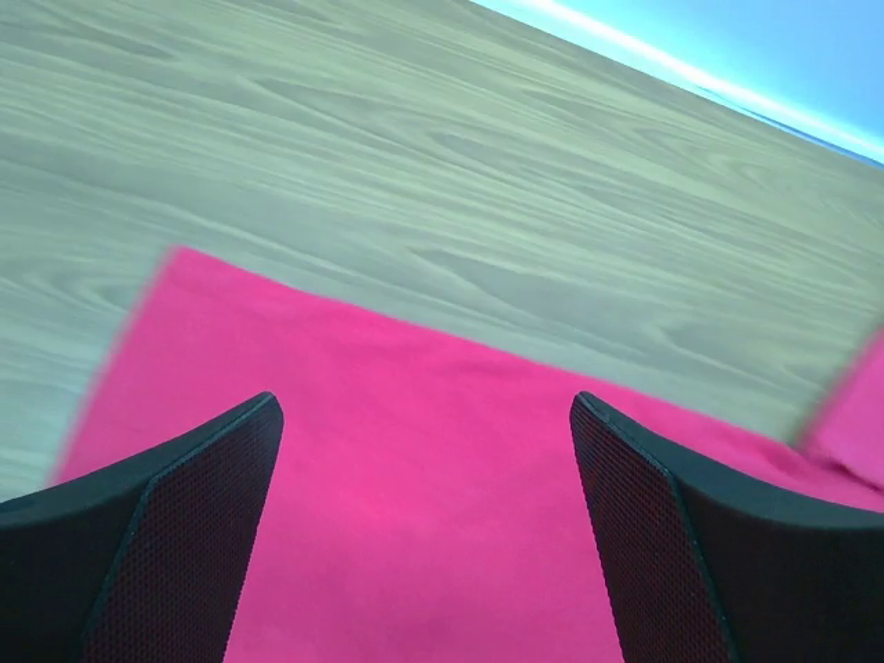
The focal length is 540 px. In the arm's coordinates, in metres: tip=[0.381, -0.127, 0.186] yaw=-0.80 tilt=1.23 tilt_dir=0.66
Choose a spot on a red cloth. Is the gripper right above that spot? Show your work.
Red cloth: pixel (424, 537)
Going straight down, the gripper lands at: (350, 468)
Offset right in the image ≈ 0.043 m
Offset up in the image ≈ -0.038 m
Image right, in the arm's axes = (cos(yaw), sin(yaw)) = (cos(-0.80), sin(-0.80)) = (0.697, -0.717)
Image up, in the arm's axes = (-sin(yaw), cos(yaw)) = (0.717, 0.697)
Move = offset right · image right + offset up · image up = 0.043 · (0.697, -0.717) + (-0.038) · (0.717, 0.697) = (0.003, -0.057) m
Target = tip + move = (0.381, -0.127) + (0.003, -0.057) = (0.384, -0.184) m
Length of the move = √(0.003² + (-0.057)²) = 0.057 m
Lined up (within 0.02 m)? 0.057 ≥ 0.02, so no
